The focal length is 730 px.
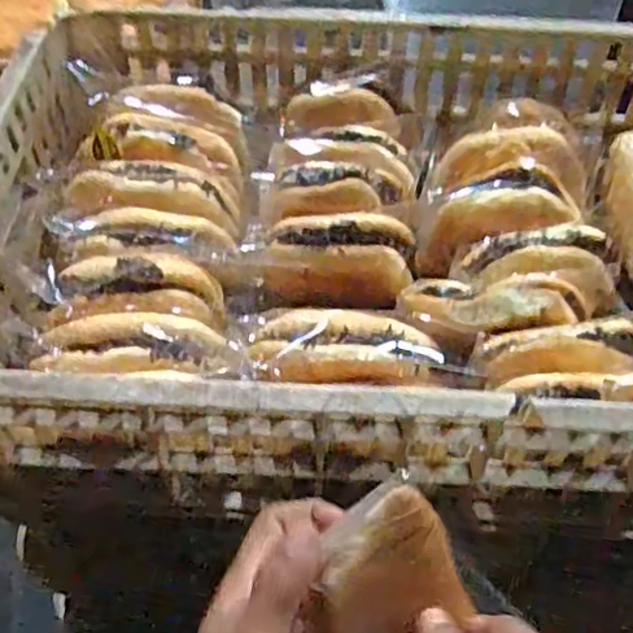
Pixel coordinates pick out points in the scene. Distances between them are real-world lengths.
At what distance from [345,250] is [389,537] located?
31.3 centimetres

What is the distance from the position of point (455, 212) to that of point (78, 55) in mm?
353

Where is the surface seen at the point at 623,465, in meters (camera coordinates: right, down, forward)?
(0.192, 0.094, 0.440)

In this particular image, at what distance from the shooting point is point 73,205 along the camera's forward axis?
591 millimetres

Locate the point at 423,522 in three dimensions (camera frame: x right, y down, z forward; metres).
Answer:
(0.047, 0.091, 0.305)

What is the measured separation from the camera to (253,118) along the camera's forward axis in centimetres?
71.8

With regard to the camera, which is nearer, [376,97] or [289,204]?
[289,204]

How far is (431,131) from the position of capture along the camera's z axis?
0.722 m

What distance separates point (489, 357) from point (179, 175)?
0.929 feet

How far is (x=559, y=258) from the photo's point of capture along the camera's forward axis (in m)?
0.554

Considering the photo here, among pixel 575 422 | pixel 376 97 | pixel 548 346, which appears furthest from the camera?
pixel 376 97

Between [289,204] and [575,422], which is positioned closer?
[575,422]

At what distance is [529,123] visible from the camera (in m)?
0.669

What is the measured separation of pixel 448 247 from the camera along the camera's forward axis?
62.2cm

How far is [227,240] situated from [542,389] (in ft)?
0.916

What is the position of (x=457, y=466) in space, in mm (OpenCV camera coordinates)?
(90, 97, 449)

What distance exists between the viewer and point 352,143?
2.124 feet

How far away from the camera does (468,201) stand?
24.03 inches

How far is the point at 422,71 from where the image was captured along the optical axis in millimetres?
695

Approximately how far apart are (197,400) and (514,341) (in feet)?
0.741

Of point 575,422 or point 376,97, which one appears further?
point 376,97

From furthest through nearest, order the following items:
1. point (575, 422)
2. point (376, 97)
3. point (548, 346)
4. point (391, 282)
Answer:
point (376, 97)
point (391, 282)
point (548, 346)
point (575, 422)

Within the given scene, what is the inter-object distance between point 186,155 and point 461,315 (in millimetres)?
273
